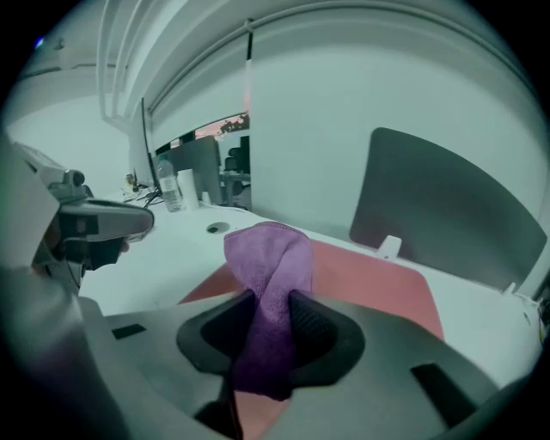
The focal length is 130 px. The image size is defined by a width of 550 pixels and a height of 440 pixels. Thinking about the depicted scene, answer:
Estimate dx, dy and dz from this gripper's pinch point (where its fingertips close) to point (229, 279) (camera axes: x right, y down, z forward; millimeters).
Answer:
(-65, 37, 86)

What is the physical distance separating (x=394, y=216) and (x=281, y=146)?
0.494 meters

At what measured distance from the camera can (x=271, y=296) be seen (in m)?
0.094

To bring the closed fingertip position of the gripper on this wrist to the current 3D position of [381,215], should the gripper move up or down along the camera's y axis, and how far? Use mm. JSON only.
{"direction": "up", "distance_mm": 69}

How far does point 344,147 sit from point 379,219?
1.077ft

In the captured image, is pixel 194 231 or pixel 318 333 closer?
pixel 318 333

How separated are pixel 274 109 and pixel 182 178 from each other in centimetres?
46.8

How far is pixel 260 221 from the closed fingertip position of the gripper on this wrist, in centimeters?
27.6

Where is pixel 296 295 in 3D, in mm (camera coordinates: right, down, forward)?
(16, 53, 88)

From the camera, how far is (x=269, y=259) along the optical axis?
0.111 metres

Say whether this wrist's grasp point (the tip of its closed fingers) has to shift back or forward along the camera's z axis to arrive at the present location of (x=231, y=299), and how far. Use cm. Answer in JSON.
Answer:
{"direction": "back", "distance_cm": 2.5}

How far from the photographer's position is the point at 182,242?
27.3 centimetres

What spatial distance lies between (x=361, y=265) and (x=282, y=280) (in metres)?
0.204

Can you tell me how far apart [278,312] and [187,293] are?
0.525 ft

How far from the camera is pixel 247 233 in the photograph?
0.127 meters

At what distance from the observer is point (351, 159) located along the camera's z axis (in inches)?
15.97

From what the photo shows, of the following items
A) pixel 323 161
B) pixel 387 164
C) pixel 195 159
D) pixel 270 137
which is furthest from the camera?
pixel 270 137

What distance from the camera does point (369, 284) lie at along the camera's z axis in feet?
0.585

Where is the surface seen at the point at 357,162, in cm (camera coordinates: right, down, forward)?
(30.1, -21.9, 40.0)

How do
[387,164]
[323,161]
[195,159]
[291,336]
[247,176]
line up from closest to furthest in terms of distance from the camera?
[291,336] < [387,164] < [195,159] < [323,161] < [247,176]

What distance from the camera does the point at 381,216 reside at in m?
0.216

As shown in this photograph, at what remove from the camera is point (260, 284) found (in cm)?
10.2

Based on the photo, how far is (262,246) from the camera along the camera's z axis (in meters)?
0.117

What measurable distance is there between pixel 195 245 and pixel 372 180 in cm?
38.8

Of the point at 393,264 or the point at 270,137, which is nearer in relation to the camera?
the point at 393,264

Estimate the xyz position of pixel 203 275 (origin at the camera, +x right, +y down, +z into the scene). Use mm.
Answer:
(-122, 89, 198)
